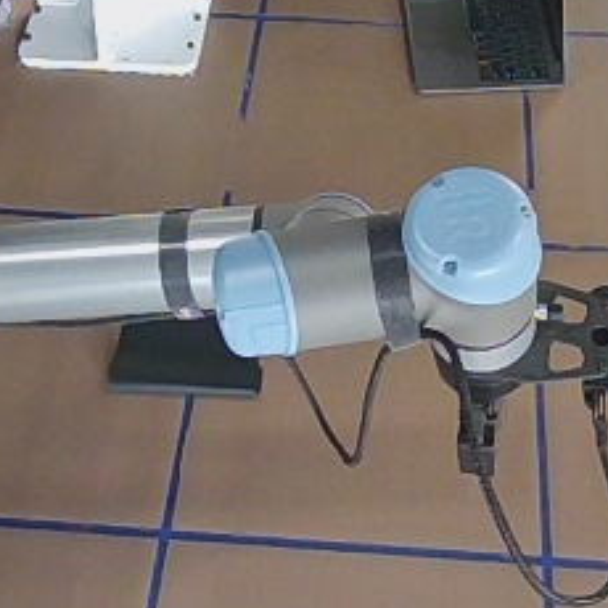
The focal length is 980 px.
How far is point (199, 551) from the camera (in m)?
1.011
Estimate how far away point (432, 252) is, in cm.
53.7
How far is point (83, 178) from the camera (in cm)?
130.0
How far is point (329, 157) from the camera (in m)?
1.321
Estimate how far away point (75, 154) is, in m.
1.325
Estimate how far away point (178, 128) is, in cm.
135.2
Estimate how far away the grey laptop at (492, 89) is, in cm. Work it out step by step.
Real span: about 20.5 cm
Edge pixels: (421, 93), (564, 85)
Span in pixels = sqrt((564 - 421)^2 + (93 - 85)^2) = 143 px
Depth = focal length * real span / span in pixels = 980 * 20.5 / 143 = 140.5 cm
